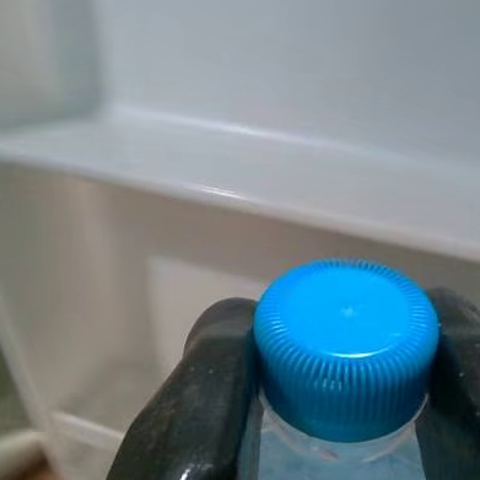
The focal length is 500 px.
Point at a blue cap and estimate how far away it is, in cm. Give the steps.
Position in the image: (346, 334)
Opposite edges: (253, 329), (429, 369)
Span in the image = √((429 − 253)² + (369 − 329)²) = 180 px
Actual span ≈ 2.8 cm
Depth = focal length × actual span ÷ span in the image = 500 × 2.8 ÷ 180 = 7.8 cm
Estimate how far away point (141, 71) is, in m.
0.250
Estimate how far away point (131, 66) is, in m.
0.250
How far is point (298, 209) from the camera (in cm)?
20.0
